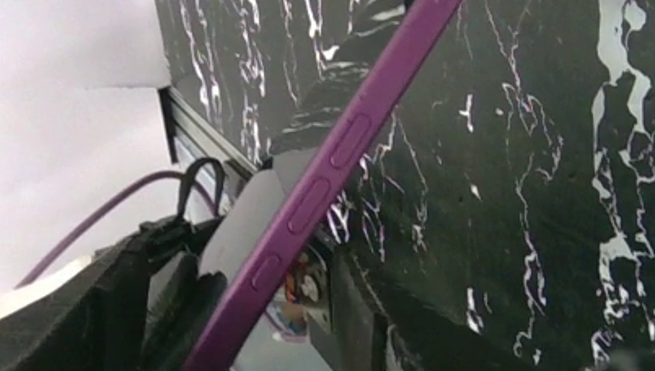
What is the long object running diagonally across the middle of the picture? It looks like the edge of a purple phone or phone case, seen from the side.
Distance between the surface at column 48, row 122 and the purple phone near column 396, row 54 please
Reply in plain English. Roughly 676 millimetres.
Is the surface at column 527, row 233 more in the foreground than the purple phone near column 396, row 54? No.
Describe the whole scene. A purple phone or phone case is seen edge-on, slanting across the view in front of a black surface with white marble-like veins. Dark gripper parts and a grey piece are near the bottom, with a cable curving off to the left. A plain pale area fills the upper left.
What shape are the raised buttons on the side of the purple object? They are elongated ovals with rounded ends.
Where along the depth axis is the surface at column 48, row 122, counting from the camera? Reply in plain English. 731 millimetres from the camera.
